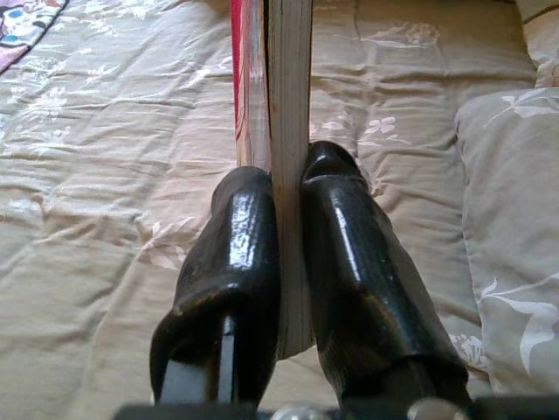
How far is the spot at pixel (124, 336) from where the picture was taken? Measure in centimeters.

About 37.1 cm.

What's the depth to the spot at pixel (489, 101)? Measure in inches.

About 17.8 in.

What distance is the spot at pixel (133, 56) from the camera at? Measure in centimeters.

About 69.4 cm.

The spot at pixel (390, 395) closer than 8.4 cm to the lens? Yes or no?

Yes.

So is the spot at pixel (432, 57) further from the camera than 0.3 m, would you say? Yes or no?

Yes.

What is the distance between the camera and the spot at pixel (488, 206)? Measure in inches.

About 14.6 in.

